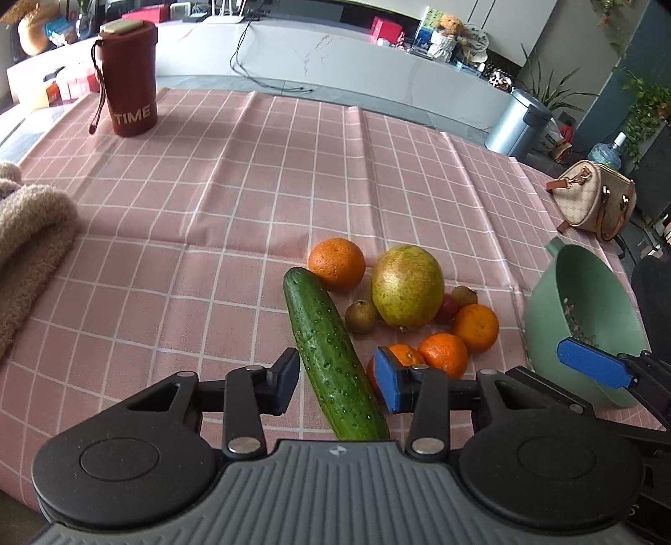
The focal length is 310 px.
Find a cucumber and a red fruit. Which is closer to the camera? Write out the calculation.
Cucumber: at (336, 375), depth ≈ 19.4 cm
Red fruit: at (451, 307), depth ≈ 25.9 cm
Compare the depths: 19.4 < 25.9
Closer to the camera: cucumber
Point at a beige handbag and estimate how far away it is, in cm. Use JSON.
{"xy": [595, 199], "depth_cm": 39.4}
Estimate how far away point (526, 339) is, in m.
0.27
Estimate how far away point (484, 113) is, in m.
1.51
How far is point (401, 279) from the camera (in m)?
0.22
